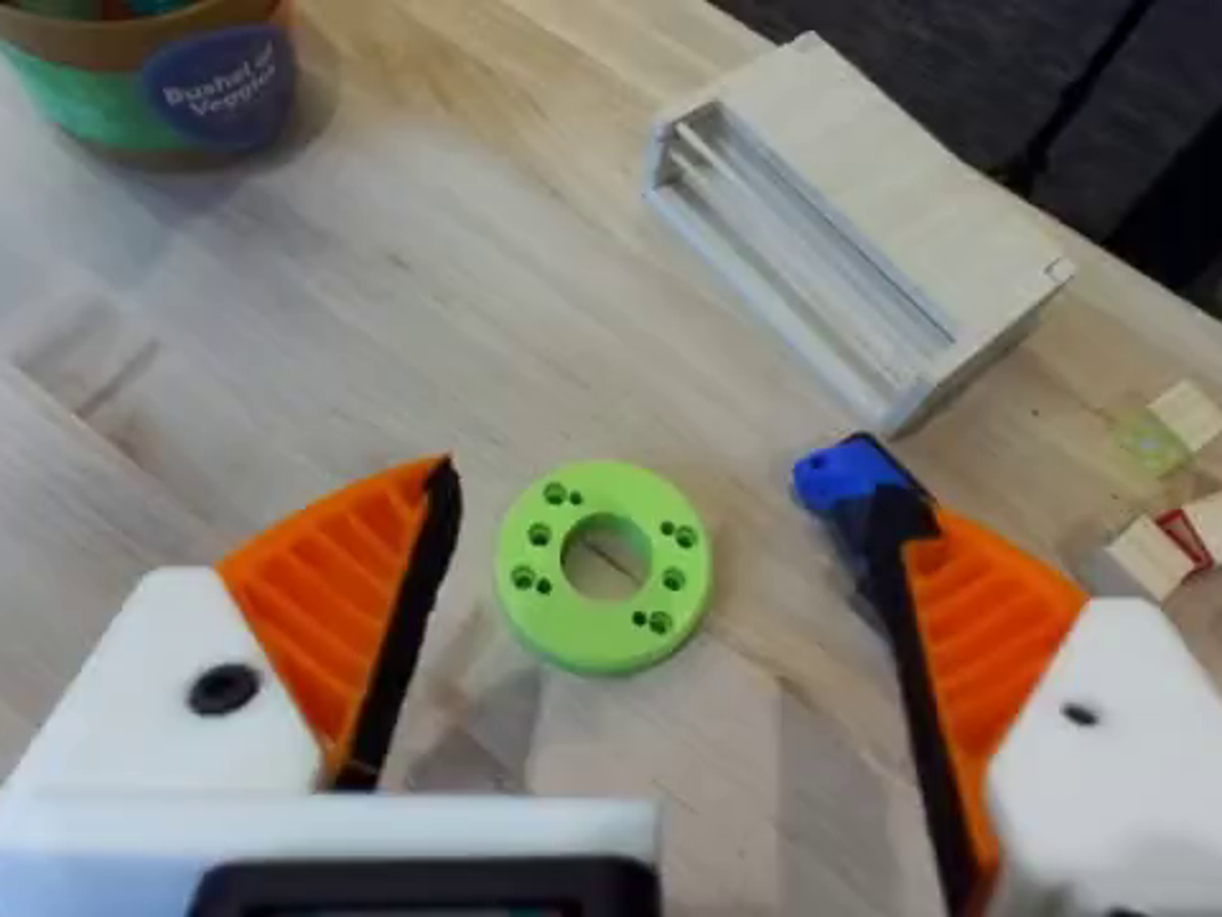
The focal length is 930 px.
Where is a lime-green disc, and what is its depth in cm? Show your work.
Location: (599, 638)
Endpoints: (497, 568), (709, 568)
Span in the image = 709 − 497 = 212 px
True span ≈ 8.5 cm
Distance from the camera = focal length × true span / span in the image = 930 × 8.5 / 212 = 37.3 cm
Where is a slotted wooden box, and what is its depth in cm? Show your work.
Location: (882, 255)
Endpoints: (754, 312), (931, 135)
Span in the image = √((931 − 754)² + (312 − 135)²) = 250 px
True span ≈ 12.2 cm
Distance from the camera = focal length × true span / span in the image = 930 × 12.2 / 250 = 45.4 cm
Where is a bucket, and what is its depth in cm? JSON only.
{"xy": [169, 87], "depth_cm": 39.1}
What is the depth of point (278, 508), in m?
0.39
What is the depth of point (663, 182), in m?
0.48
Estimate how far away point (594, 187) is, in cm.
48.3
